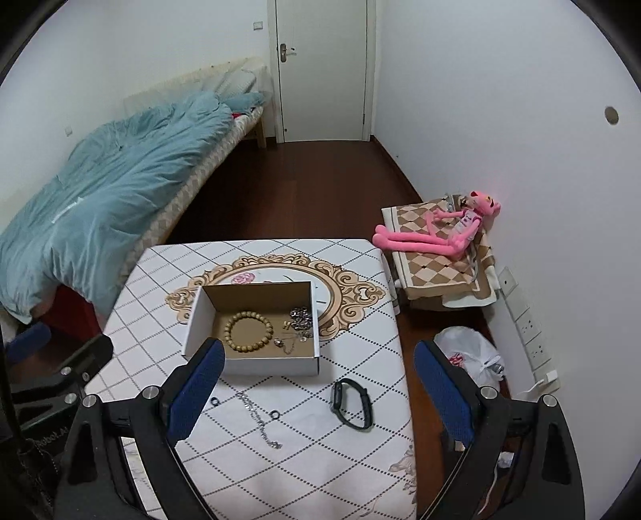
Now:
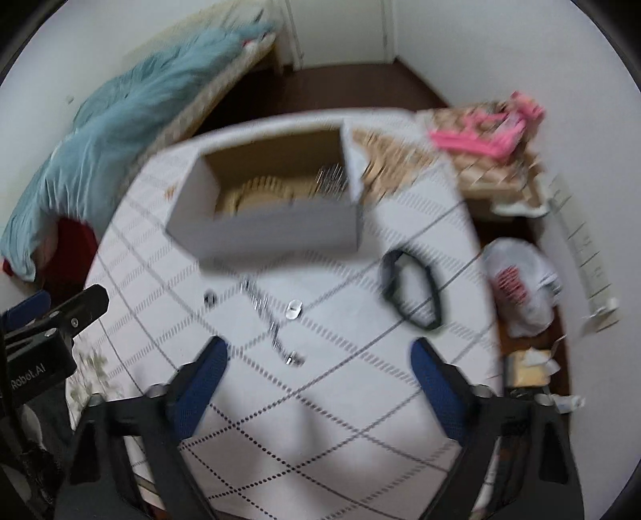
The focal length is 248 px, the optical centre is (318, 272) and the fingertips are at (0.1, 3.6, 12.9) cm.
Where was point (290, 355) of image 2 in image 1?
[272, 442]
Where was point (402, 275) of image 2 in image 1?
[345, 394]
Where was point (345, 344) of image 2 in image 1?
[308, 436]
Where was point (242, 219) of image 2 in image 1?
[238, 359]
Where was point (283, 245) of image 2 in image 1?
[266, 373]
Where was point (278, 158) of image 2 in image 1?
[262, 297]
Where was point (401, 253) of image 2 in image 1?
[345, 382]
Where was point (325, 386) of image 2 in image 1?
[296, 460]
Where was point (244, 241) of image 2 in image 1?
[240, 370]
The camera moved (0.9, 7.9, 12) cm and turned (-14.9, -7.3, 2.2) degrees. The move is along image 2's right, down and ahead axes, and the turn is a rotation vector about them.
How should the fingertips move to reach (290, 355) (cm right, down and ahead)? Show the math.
Same point in image 1: (272, 442)
Lens distortion: too large to triangulate
Estimated depth ≈ 20.1 cm
Right of the camera ≈ -2.4 cm
Down from the camera ≈ 7.1 cm
From the fingertips = (right, down, depth) − fingertips = (-2.4, 7.1, 20.1) − (0.1, 3.6, 12.9) = (-2.5, 3.5, 7.2) cm
Would the fingertips close on that exact spot? no
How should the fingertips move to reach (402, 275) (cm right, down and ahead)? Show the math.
Same point in image 1: (345, 394)
Lens distortion: too large to triangulate
Estimated depth ≈ 21.9 cm
Right of the camera ≈ 7.7 cm
Down from the camera ≈ 0.3 cm
From the fingertips = (right, down, depth) − fingertips = (7.7, 0.3, 21.9) − (0.1, 3.6, 12.9) = (7.6, -3.3, 9.0) cm
Would the fingertips close on that exact spot? no
